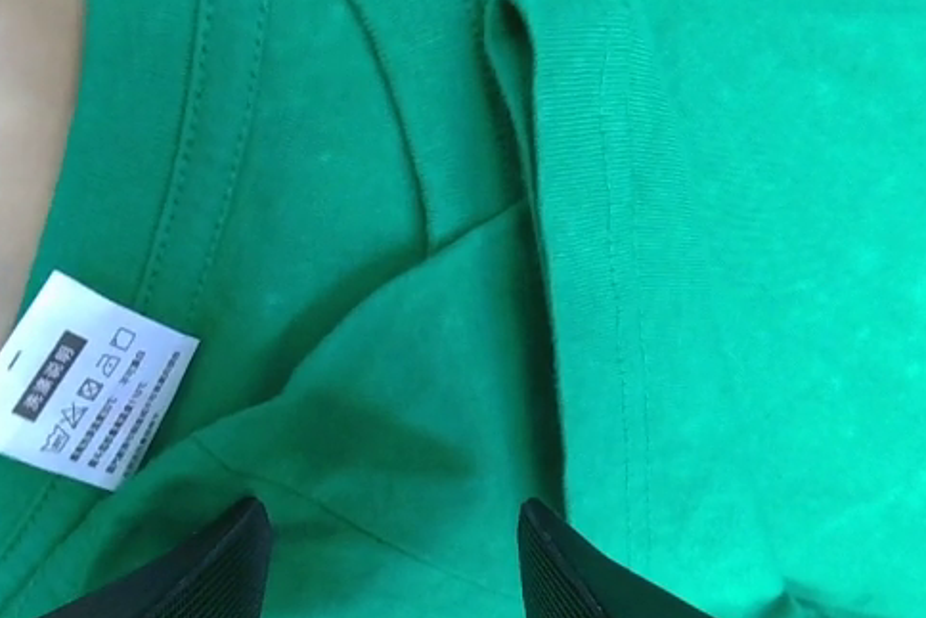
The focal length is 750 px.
Would a person carrying the green cloth at (641, 242) over to the white neck label have to move it toward the right or the left side of the photo? left
Quick check: is the white neck label too wide for fingers that open to 2 inches? Answer yes or no. no
In the frame, which way do you look from the green cloth at (641, 242) to find the white neck label: down or up? down
